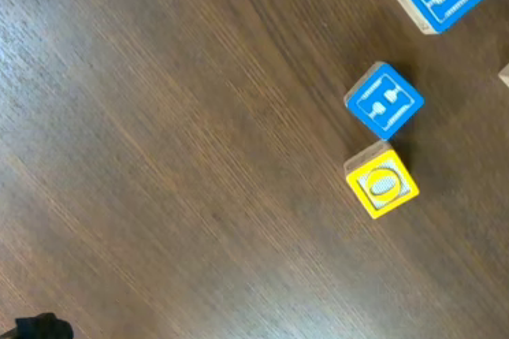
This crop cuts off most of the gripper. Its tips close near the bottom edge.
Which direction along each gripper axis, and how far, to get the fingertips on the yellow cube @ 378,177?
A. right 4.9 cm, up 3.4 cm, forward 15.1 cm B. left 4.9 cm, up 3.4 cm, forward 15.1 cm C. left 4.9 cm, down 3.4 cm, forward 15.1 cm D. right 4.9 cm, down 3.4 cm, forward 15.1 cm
D.
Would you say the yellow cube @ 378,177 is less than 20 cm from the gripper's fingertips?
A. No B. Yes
B.
